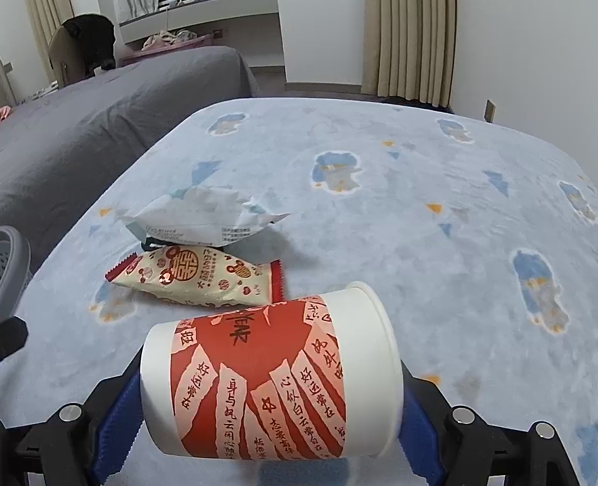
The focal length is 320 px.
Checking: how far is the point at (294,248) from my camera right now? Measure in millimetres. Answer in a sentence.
It's roughly 246 mm from the lens.
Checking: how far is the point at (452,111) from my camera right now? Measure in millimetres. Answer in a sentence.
It's roughly 1561 mm from the lens.
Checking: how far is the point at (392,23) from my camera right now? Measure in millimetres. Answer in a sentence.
It's roughly 1405 mm from the lens.
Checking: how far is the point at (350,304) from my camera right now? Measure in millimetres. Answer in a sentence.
It's roughly 103 mm from the lens.
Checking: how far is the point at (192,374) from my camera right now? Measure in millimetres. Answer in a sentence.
It's roughly 87 mm from the lens.
